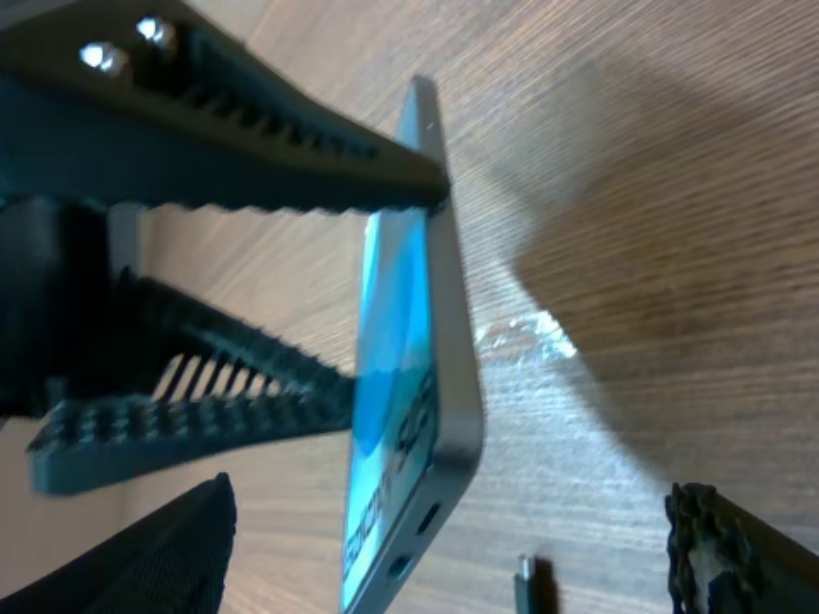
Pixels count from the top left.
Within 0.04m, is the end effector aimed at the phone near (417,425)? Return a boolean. true
